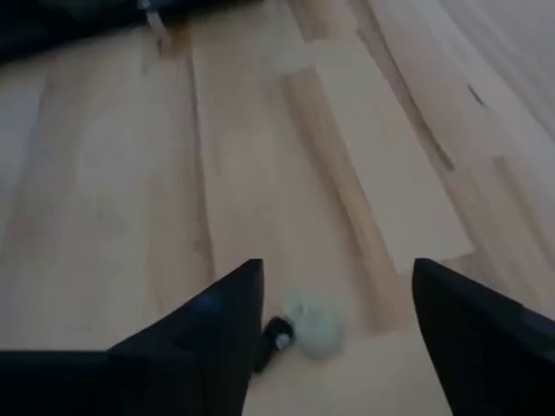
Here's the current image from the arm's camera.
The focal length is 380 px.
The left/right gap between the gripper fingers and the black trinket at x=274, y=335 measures 2 cm left.
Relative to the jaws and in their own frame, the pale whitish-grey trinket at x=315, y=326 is 0 cm left, 5 cm down and 4 cm forward.
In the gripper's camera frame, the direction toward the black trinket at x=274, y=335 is down.
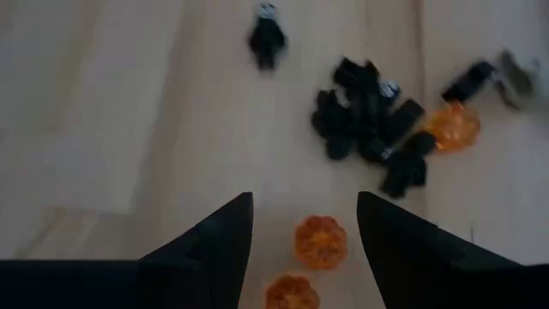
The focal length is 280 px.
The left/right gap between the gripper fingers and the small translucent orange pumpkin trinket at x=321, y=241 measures 1 cm right.
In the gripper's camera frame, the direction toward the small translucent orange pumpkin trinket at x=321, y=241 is down.
